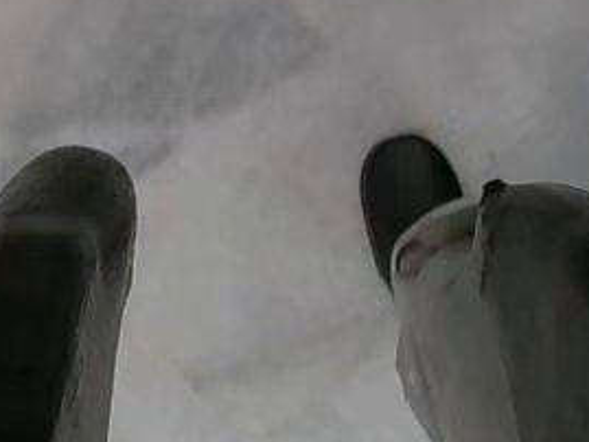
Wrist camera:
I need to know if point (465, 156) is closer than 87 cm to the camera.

Yes.

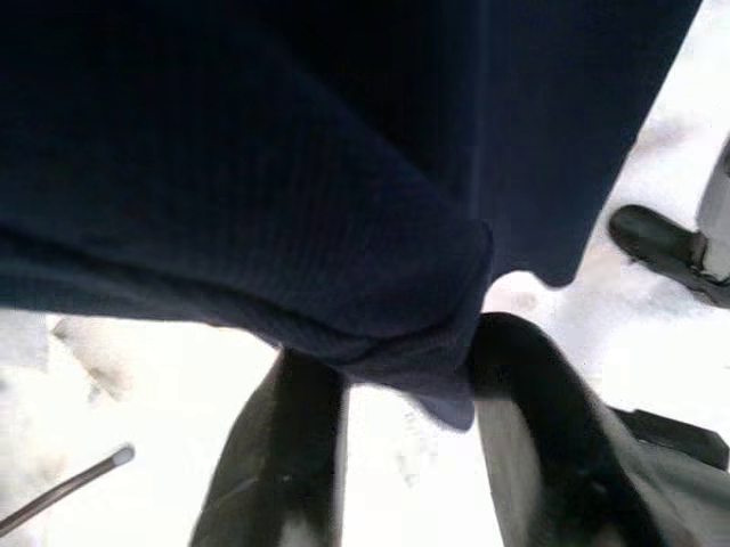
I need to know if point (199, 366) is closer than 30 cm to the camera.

No.

